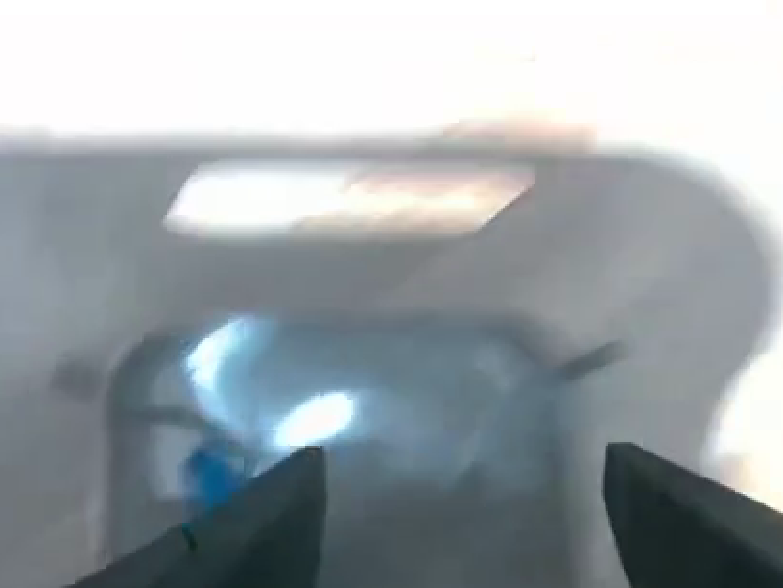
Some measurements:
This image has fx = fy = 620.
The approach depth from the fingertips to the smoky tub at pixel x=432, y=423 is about 5.5 cm.
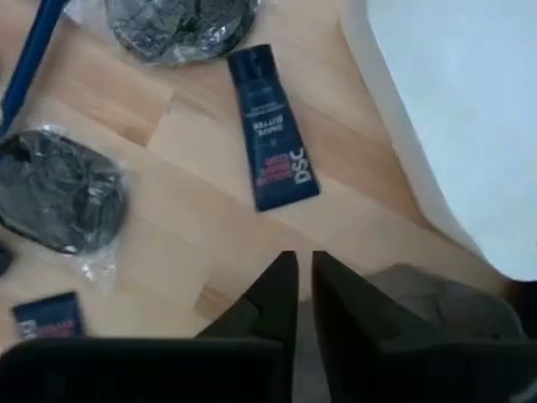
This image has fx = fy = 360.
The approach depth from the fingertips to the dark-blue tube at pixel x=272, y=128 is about 14.6 cm.
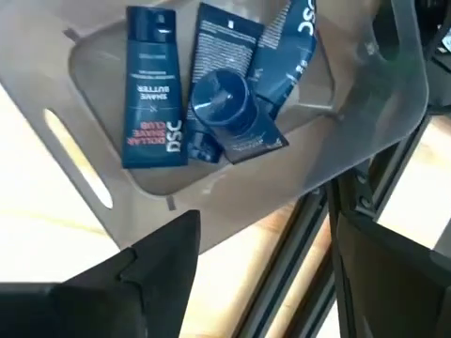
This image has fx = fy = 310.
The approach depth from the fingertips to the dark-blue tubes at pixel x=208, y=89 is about 8.4 cm.
